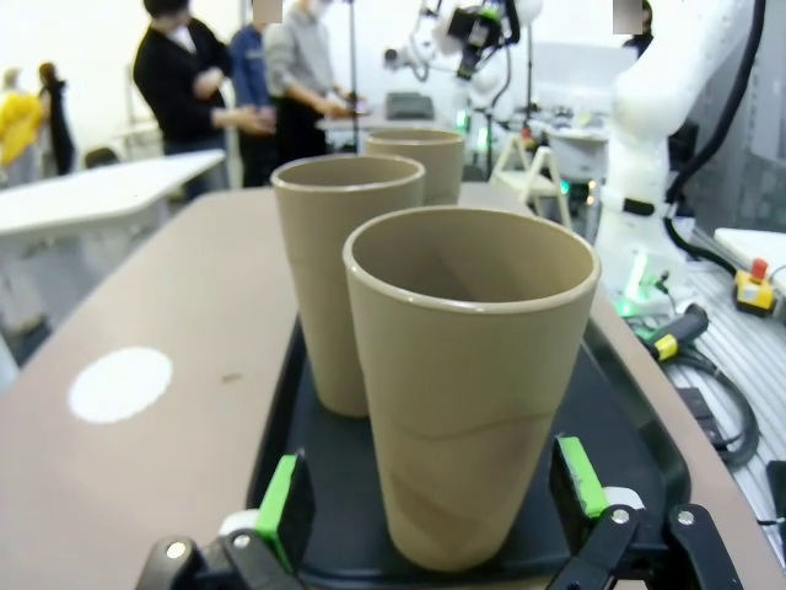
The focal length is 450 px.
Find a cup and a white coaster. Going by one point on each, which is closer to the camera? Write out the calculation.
Cup: pixel (473, 439), depth: about 13.5 cm
White coaster: pixel (127, 380), depth: about 33.4 cm
Depths: 13.5 < 33.4
Closer to the camera: cup
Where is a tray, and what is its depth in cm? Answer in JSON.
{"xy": [350, 553], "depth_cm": 20.9}
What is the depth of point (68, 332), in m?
0.40
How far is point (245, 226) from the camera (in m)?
0.65
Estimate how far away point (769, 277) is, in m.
0.66
